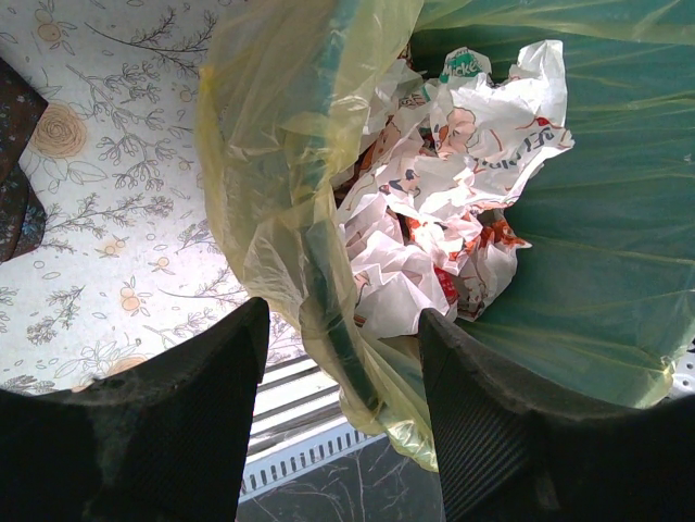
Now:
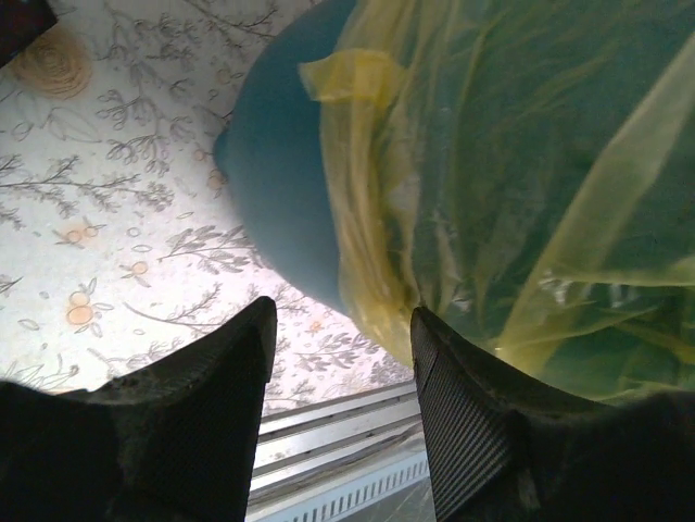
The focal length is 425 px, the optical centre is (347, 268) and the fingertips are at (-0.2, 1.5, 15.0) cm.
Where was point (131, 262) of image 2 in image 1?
[156, 259]
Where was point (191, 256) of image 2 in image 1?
[200, 244]
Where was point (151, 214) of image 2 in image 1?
[160, 220]
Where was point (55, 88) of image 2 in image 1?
[66, 149]
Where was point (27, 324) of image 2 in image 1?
[98, 315]
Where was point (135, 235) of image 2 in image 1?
[152, 239]
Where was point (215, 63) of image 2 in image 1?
[175, 88]
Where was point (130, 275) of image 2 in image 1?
[158, 268]
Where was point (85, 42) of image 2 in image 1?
[75, 109]
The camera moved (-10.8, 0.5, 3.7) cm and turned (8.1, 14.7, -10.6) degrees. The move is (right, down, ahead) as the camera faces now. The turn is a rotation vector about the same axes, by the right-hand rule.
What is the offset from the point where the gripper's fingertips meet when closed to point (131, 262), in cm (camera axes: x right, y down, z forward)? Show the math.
Match in image 1: (156, 259)
Lens distortion: small
Corrected for the turn = (156, 259) rotated by (-8.1, -14.7, 10.6) degrees = (4, 270)
Parallax in x = 4 - 131 = -127 px
Pixels from centre = 4 - 347 = -343 px
Depth = (focal length * move right - pixels from centre * move ahead) / parallax = (425 * (-10.8) - (-343) * 3.7) / (-127) = (-4590 - (-1269.1)) / (-127) = -3320.9 / (-127) = 26.1 cm
Right of the camera: about -13.4 cm
Down from the camera: about -0.3 cm
From the fingertips = (right, down, depth) - fingertips = (-13.4, -0.3, 26.1) - (-0.2, 1.5, 15.0) = (-13.2, -1.8, 11.1) cm
Between the fingers? no
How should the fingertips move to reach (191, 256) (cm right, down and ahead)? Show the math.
Match in image 1: (200, 244)
Lens distortion: small
Corrected for the turn = (200, 244) rotated by (-8.1, -14.7, 10.6) degrees = (66, 264)
Parallax in x = 66 - 191 = -125 px
Pixels from centre = 66 - 347 = -281 px
Depth = (focal length * move right - pixels from centre * move ahead) / parallax = (425 * (-10.8) - (-281) * 3.7) / (-125) = (-4590 - (-1039.7)) / (-125) = -3550.3 / (-125) = 28.4 cm
Right of the camera = (x - centre x) * depth / focal length = (191 - 347) * 28.4 / 425 = -10.4 cm
Down from the camera = (y - centre y) * depth / focal length = (256 - 268) * 28.4 / 425 = -0.8 cm
From the fingertips = (right, down, depth) - fingertips = (-10.4, -0.8, 28.4) - (-0.2, 1.5, 15.0) = (-10.2, -2.3, 13.4) cm
Between the fingers? no
